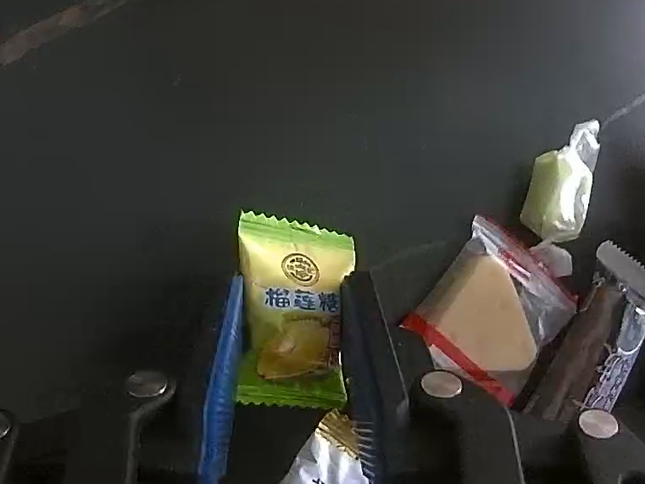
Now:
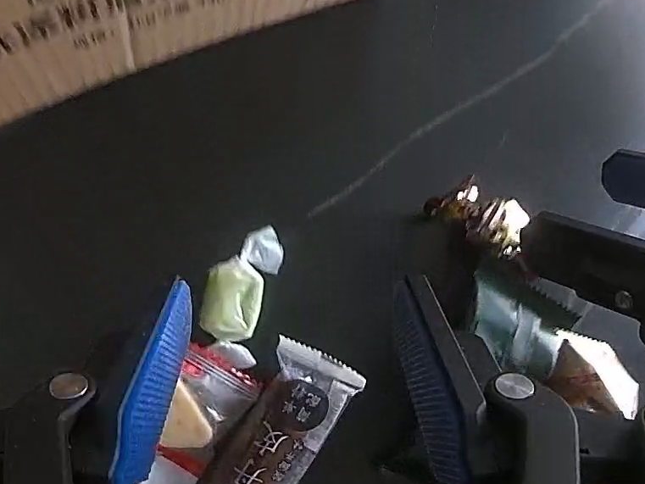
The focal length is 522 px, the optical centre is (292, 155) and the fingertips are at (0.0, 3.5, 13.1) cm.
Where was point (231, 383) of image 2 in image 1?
[555, 291]
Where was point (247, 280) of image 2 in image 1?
[580, 172]
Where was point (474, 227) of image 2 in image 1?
out of view
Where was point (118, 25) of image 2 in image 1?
out of view
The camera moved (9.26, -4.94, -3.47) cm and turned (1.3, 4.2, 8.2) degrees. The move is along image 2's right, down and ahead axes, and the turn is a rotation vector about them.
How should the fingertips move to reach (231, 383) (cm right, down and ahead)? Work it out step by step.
In image 1: (555, 291)
Lens distortion: too large to triangulate
Estimated depth ≈ 16.5 cm
Right of the camera ≈ -2.1 cm
Down from the camera ≈ 7.8 cm
Offset = (right, down, depth) - fingertips = (-2.1, 7.8, 16.5) - (0.0, 3.5, 13.1) = (-2.1, 4.3, 3.4) cm
Would closing now pinch that exact spot? no
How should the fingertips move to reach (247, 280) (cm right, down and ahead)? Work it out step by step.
In image 1: (580, 172)
Lens distortion: too large to triangulate
Estimated depth ≈ 17.4 cm
Right of the camera = (x - centre x) * depth / focal length = (247 - 292) * 17.4 / 522 = -1.5 cm
Down from the camera = (y - centre y) * depth / focal length = (280 - 155) * 17.4 / 522 = 4.2 cm
Offset = (right, down, depth) - fingertips = (-1.5, 4.2, 17.4) - (0.0, 3.5, 13.1) = (-1.5, 0.7, 4.3) cm
Would closing now pinch that exact spot? no
